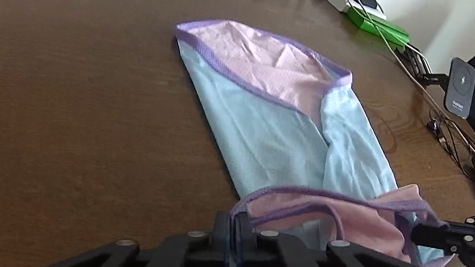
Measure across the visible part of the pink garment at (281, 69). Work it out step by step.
Real size: about 16.2 cm
Edges: (203, 23), (324, 95)
Size in the image = sqrt((324 - 203)^2 + (95 - 23)^2) = 141 px
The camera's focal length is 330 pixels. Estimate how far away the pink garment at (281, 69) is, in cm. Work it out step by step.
Distance = focal length * real size / size in the image = 330 * 16.2 / 141 = 37.9 cm
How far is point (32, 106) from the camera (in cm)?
20.1
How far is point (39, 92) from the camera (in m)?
0.212
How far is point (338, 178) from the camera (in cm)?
26.0
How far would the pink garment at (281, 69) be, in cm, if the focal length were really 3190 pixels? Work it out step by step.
Distance = focal length * real size / size in the image = 3190 * 16.2 / 141 = 366.5 cm
